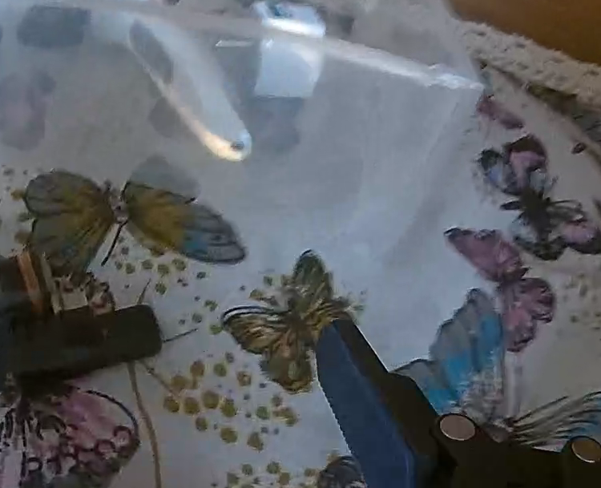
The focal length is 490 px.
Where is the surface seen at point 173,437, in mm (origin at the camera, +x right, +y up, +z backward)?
(-31, -51, -120)

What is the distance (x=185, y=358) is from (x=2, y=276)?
59 mm

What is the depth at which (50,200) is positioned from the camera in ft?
0.50

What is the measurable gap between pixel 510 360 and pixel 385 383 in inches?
3.54

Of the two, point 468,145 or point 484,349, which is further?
point 468,145

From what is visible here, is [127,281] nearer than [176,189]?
Yes

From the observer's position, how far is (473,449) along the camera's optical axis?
75mm

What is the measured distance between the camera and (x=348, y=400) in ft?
0.32

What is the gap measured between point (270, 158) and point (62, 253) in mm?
72

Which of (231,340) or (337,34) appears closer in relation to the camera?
(231,340)

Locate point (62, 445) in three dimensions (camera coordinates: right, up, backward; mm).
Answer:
(-58, -54, -109)

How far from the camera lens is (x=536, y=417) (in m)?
0.15

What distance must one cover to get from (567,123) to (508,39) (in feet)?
0.25

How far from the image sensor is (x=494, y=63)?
11.63 inches

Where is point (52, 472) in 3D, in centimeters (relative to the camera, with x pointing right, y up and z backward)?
(-5.8, -6.0, -10.4)

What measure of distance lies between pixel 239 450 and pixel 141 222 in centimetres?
8.0

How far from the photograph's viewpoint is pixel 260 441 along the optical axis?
125 mm

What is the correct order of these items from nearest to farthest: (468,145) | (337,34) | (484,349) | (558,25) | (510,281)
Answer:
(484,349)
(510,281)
(468,145)
(337,34)
(558,25)

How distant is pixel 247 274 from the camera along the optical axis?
15.5 centimetres

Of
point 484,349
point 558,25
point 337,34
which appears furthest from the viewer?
point 558,25

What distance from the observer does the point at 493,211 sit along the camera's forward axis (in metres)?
0.20

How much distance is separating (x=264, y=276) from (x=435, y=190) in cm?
8.9

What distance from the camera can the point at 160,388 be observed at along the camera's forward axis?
0.13 meters
